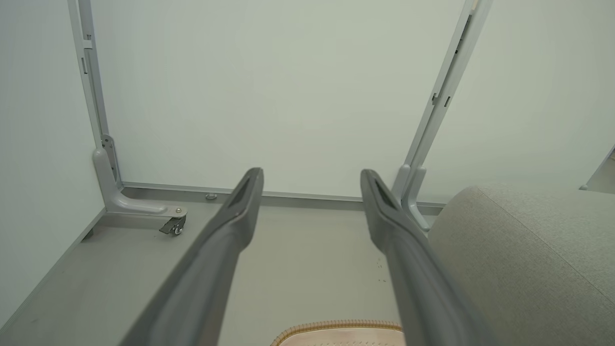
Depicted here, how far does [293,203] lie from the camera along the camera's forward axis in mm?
940

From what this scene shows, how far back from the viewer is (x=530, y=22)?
688 millimetres

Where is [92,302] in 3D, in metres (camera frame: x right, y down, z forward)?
(-0.472, 0.286, 0.519)

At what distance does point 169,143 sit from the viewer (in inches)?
28.17

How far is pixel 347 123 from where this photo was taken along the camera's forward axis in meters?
0.77

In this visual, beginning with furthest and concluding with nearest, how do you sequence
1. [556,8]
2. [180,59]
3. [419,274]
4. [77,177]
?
[556,8] → [180,59] → [77,177] → [419,274]

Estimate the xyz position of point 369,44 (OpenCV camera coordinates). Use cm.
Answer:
(17.3, -35.4, 66.2)

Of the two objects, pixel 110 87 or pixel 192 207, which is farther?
pixel 192 207

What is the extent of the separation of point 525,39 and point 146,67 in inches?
43.16

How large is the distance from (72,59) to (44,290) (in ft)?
1.68

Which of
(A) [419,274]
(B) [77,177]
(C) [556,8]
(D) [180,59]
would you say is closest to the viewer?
(A) [419,274]

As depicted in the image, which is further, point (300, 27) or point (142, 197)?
point (142, 197)

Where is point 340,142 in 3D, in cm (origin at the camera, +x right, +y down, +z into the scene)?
(11.0, -9.8, 80.1)

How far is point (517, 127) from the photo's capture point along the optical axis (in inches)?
34.28

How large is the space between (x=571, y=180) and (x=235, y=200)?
154.5 centimetres

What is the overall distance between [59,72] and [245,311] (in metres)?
0.63

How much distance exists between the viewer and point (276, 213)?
2.905 feet

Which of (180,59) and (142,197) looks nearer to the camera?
(180,59)

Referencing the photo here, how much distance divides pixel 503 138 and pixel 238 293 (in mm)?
1026

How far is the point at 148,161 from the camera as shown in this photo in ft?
2.41

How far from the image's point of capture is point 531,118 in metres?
0.86

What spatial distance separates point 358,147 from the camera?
0.82m

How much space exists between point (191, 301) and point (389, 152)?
33.66 inches
